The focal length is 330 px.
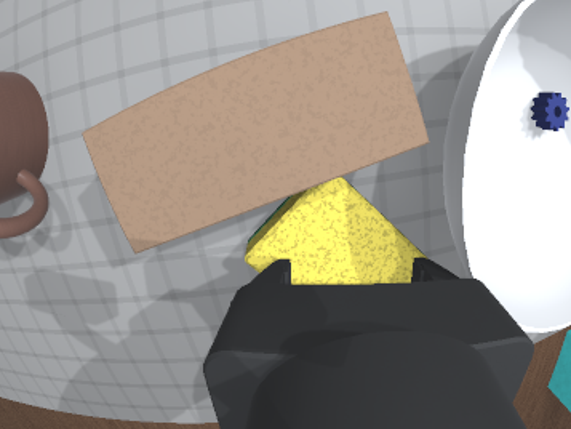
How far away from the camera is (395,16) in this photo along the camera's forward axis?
0.160 metres

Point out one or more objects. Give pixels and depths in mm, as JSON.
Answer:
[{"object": "sponge", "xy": [333, 239], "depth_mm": 172}, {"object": "box", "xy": [258, 130], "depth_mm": 105}, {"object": "gear", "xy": [546, 111], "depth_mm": 158}]

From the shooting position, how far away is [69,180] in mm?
186

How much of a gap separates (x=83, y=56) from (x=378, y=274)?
21.8cm

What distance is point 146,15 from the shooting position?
0.514 ft

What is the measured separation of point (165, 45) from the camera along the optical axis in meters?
0.163

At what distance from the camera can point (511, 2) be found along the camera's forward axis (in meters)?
0.153

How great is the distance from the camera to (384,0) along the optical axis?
0.157 m

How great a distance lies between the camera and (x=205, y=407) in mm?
248

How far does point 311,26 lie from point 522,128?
0.154m

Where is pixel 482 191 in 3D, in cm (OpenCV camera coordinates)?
(12.6, -1.3, 18.8)

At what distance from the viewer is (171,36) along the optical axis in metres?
0.161

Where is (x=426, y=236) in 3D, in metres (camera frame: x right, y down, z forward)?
(0.091, 0.015, 0.203)
